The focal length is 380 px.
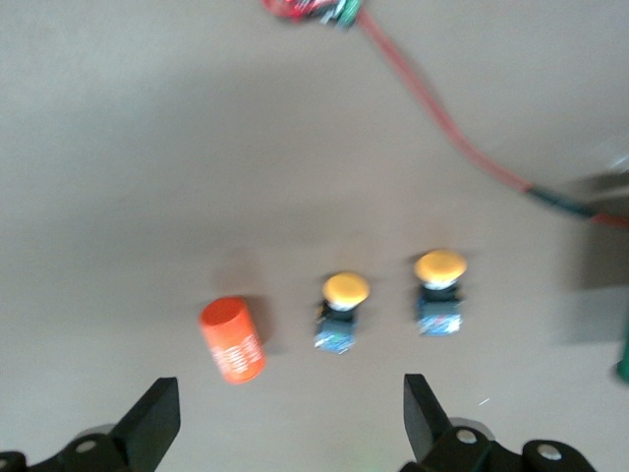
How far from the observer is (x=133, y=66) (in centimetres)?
28.9

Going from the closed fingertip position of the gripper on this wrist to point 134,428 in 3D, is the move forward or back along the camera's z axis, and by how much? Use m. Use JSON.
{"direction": "back", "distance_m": 0.050}

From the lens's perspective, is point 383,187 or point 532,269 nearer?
point 383,187

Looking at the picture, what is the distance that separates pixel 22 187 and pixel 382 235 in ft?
1.106

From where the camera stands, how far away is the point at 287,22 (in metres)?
0.266

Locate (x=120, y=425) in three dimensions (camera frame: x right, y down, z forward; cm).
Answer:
(-6.1, 5.7, 11.6)

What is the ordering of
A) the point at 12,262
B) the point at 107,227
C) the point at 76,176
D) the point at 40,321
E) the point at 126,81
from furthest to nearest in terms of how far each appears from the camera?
the point at 40,321
the point at 12,262
the point at 107,227
the point at 76,176
the point at 126,81

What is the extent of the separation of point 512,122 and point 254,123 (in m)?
0.200

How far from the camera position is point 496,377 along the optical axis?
1.387 ft

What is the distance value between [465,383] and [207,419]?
333mm

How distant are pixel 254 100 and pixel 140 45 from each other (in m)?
0.092

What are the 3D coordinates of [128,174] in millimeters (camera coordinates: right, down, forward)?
(-168, -58, 336)

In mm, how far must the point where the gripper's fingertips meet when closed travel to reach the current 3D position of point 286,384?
316

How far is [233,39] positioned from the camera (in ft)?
0.901

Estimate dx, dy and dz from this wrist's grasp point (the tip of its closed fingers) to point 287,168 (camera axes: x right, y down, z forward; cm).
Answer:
(-1.5, -12.3, 15.7)

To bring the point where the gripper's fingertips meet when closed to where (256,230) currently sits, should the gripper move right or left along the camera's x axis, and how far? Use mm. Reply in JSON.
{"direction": "left", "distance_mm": 47}

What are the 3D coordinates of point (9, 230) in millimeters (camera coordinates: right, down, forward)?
(-308, -10, 377)

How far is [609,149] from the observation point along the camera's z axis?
29.1 cm

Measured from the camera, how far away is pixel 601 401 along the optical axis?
0.428m

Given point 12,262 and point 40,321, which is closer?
point 12,262

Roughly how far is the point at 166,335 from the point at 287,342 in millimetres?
139

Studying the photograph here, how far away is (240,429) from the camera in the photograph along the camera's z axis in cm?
51.2

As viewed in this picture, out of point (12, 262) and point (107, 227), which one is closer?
point (107, 227)

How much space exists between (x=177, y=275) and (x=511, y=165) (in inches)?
12.81

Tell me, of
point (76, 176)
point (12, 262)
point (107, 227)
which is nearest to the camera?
point (76, 176)

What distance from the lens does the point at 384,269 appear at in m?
0.365

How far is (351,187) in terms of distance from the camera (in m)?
0.325
